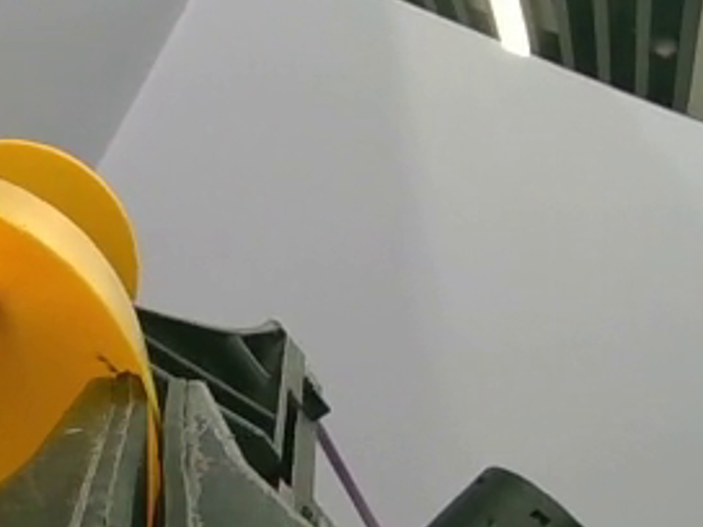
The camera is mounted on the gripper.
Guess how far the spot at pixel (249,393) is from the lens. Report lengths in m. 0.303 metres.
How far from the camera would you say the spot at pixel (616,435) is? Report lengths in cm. 95.1 centimetres.
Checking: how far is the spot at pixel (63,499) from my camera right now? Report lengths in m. 0.091 metres.
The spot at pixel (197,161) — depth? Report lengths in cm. 107.5 centimetres.
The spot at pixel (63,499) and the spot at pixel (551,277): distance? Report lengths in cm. 92.6 centimetres.
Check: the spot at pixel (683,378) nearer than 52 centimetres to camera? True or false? False.
